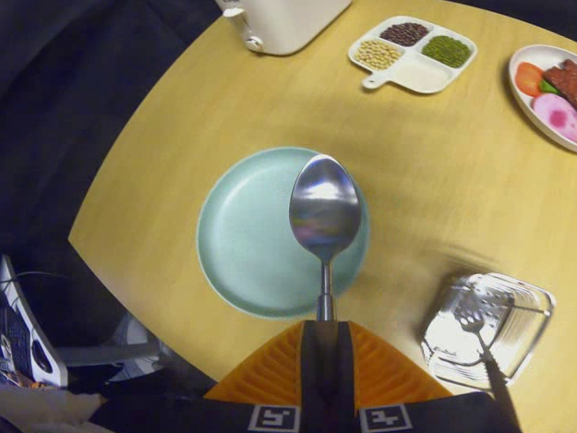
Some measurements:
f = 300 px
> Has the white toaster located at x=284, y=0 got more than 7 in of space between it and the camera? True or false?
true
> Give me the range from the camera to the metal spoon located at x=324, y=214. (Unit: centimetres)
15.4
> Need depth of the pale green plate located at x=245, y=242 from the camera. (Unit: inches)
13.4
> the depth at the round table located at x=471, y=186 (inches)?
10.8
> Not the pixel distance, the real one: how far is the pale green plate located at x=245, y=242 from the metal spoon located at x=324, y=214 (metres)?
0.201
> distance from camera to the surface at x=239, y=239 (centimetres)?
34.3
